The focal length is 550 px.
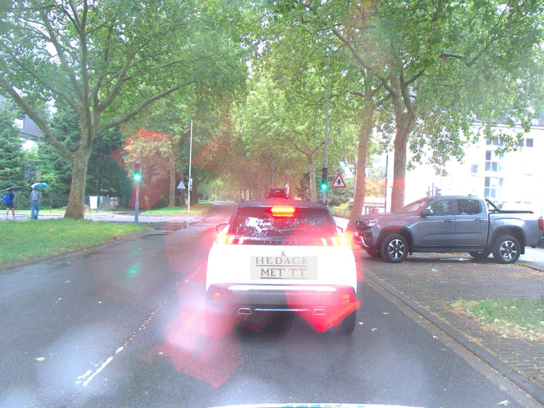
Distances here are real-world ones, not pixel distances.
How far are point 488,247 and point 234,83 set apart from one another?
17.0 m

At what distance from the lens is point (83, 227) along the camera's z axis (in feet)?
77.0

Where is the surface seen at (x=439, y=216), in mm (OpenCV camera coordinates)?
(4630, 328, 14992)

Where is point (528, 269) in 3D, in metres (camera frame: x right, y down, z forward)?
(6.49, 1.57, 13.66)

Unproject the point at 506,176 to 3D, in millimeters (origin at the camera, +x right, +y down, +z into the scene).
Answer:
(23618, -2579, 54314)

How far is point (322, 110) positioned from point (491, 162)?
89.5ft

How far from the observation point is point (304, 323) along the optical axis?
232 inches

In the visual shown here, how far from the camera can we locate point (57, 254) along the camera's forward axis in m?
14.4

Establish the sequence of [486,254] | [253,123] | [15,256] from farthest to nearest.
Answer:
[253,123]
[486,254]
[15,256]

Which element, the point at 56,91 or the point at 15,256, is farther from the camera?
the point at 56,91

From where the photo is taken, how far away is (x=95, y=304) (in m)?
8.17

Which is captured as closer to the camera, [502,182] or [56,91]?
[56,91]

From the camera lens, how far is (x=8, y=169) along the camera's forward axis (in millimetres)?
48037

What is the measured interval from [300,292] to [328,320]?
0.41 metres

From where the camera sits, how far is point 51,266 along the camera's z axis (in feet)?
41.1

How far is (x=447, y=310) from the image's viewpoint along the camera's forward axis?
782 cm

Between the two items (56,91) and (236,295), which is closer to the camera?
(236,295)

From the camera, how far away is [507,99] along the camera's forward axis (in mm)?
18099

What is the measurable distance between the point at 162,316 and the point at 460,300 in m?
4.69

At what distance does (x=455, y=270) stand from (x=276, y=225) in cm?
859

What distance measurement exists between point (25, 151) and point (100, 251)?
47.3 m

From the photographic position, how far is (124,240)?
69.4 feet

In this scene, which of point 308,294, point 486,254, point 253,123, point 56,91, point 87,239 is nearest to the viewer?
point 308,294
